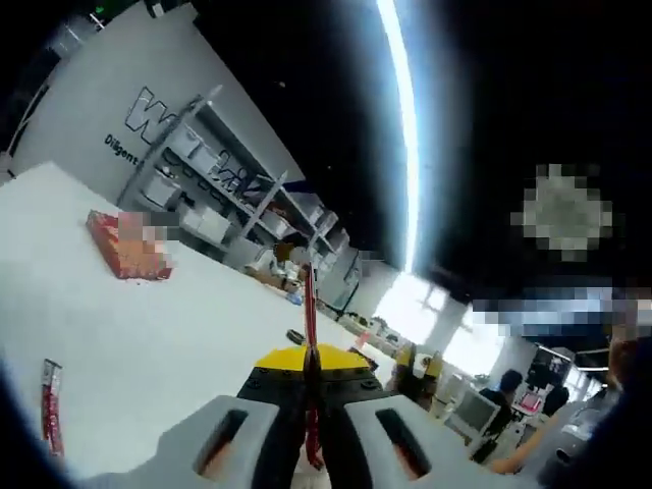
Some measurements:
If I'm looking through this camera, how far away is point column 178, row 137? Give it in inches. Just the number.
60
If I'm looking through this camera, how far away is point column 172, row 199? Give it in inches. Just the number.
86
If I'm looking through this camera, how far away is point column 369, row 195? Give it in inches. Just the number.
137
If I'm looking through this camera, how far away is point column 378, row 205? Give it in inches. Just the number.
142
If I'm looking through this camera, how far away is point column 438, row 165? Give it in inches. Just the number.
79
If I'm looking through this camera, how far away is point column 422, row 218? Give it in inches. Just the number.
122
